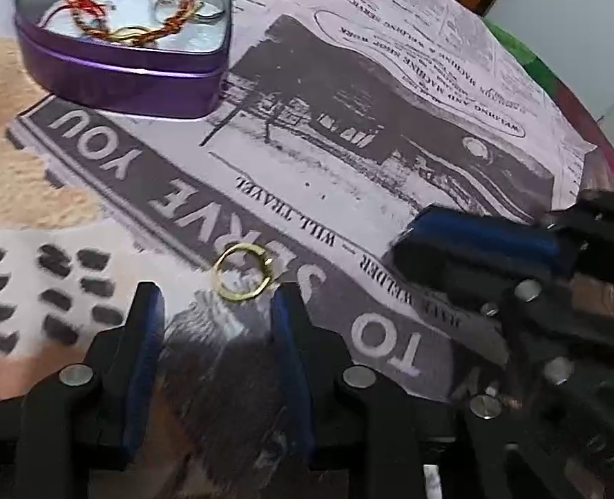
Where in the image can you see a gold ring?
[243,273]

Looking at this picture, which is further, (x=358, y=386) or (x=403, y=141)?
(x=403, y=141)

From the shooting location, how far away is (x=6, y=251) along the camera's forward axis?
0.348 feet

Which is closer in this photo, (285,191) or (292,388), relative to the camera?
(292,388)

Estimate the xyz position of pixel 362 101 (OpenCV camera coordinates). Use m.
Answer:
(0.027, -0.066, 0.186)

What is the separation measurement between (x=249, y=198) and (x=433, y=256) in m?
0.07

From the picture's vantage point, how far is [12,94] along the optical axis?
138mm

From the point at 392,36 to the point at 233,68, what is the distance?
10.3cm

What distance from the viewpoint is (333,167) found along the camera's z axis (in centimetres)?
16.4

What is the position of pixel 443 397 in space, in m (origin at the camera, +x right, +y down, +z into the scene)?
(0.046, 0.049, 0.130)

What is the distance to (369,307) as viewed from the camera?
143 millimetres

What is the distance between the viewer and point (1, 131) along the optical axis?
0.13 meters

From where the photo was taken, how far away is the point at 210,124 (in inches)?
6.47

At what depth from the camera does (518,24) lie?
0.99 meters

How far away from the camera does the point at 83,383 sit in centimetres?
7.1

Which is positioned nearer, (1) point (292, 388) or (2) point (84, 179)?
(1) point (292, 388)

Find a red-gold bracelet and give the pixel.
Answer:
(136, 3)

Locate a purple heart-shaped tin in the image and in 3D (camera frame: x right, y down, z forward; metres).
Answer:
(121, 48), at (-0.065, -0.072, 0.129)

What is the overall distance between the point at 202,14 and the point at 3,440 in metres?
0.17

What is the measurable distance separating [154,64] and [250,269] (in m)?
0.08
